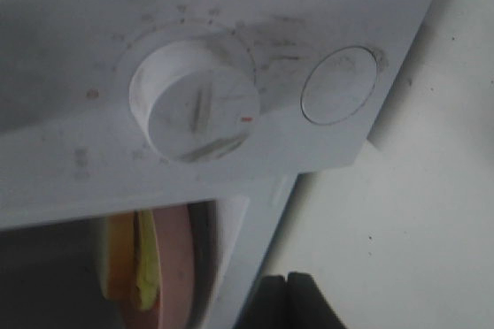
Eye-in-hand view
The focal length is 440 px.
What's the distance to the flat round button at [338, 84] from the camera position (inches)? 6.9 in
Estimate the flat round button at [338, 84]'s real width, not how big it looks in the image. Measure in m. 0.035 m
